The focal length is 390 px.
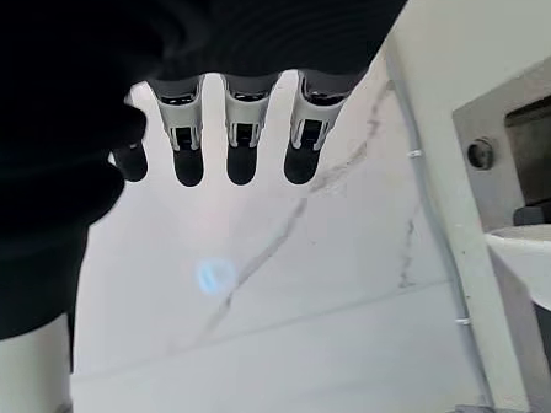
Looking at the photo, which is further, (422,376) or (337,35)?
(422,376)

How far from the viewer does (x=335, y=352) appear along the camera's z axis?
0.495 m

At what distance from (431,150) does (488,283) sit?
16.6cm

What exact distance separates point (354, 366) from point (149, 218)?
1.045ft

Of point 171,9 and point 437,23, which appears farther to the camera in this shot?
point 437,23

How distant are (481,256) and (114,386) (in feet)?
1.545

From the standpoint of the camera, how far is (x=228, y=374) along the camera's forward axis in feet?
1.572

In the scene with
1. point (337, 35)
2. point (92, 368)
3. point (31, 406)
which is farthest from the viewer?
point (92, 368)

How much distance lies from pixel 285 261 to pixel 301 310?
0.066 meters

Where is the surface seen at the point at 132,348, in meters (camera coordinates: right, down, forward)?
(-0.182, 0.182, 0.465)

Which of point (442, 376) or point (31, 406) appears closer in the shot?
point (31, 406)

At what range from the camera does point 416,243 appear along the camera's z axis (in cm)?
49.1

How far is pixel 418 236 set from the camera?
491mm

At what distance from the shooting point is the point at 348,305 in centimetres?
49.2

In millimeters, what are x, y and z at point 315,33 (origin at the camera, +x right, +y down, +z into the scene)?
(8, -35, 86)

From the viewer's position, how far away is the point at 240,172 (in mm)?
187

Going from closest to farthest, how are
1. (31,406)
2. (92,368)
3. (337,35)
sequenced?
(31,406), (337,35), (92,368)

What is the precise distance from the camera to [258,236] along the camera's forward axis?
484 millimetres

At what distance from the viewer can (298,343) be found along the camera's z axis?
1.615 ft

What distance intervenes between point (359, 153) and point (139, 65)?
44.1cm

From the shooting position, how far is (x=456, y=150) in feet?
1.596

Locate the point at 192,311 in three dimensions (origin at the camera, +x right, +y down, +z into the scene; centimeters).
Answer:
(-10.5, 13.4, 47.6)

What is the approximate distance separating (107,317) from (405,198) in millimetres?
394
